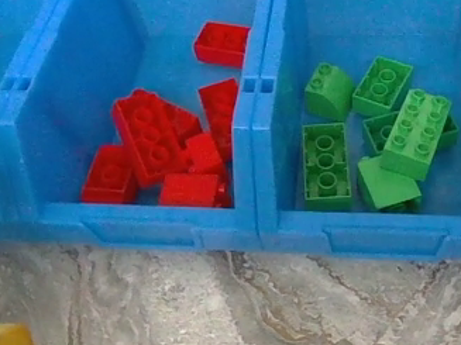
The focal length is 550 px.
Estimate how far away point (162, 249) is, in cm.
39.1
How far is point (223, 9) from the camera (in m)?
0.48
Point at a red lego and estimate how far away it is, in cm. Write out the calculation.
Location: (222, 41)
Edges: (217, 63), (225, 23)
Size in the image = √((225 - 217)² + (63 - 23)²) = 41 px
Real size ≈ 3.7 cm
Distance from the camera = focal length × real size / size in the image = 550 × 3.7 / 41 = 49.6 cm
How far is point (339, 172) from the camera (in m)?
0.40
